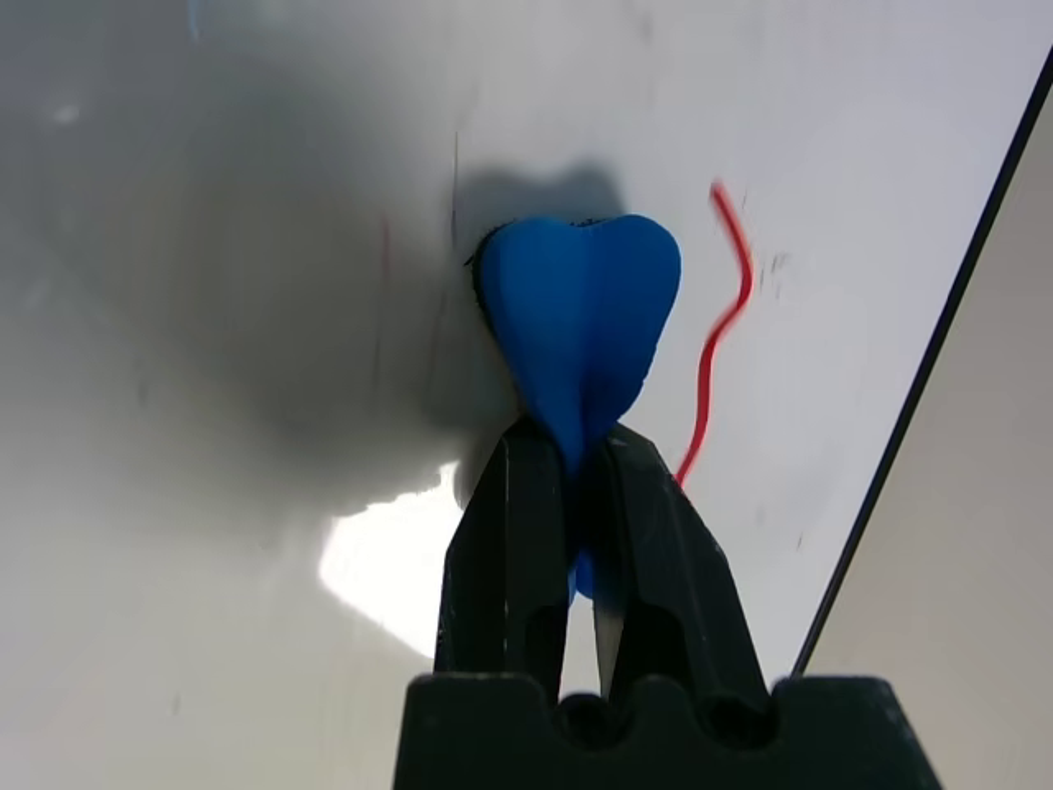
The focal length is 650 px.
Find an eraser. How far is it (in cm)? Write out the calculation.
Location: (578, 329)
Endpoints: (507, 365), (678, 288)
Size in the image = sqrt((678 - 507)^2 + (365 - 288)^2) = 188 px
Actual size ≈ 3.3 cm
Distance from the camera = focal length * actual size / size in the image = 650 * 3.3 / 188 = 11.4 cm
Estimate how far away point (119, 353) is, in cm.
10.5
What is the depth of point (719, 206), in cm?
13.6
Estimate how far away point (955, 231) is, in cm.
16.4
